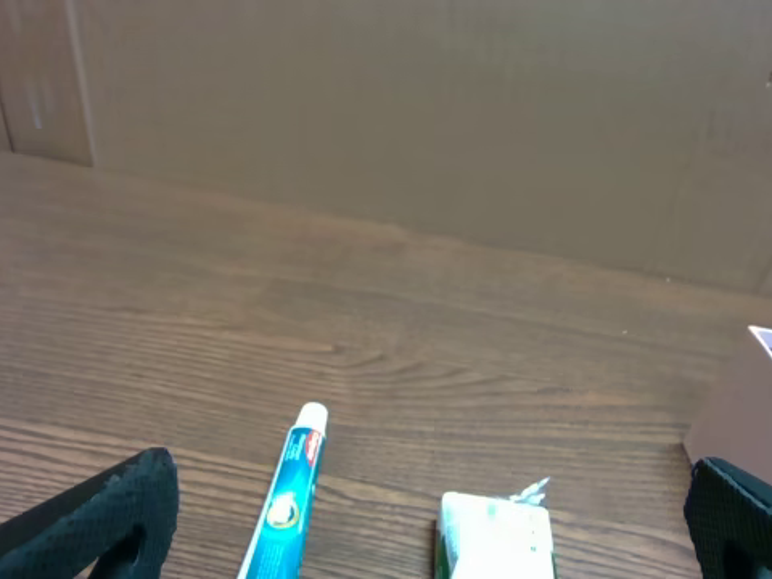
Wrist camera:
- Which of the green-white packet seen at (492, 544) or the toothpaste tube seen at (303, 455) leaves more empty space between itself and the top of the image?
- the green-white packet
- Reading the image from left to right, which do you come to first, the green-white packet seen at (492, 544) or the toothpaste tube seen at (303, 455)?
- the toothpaste tube
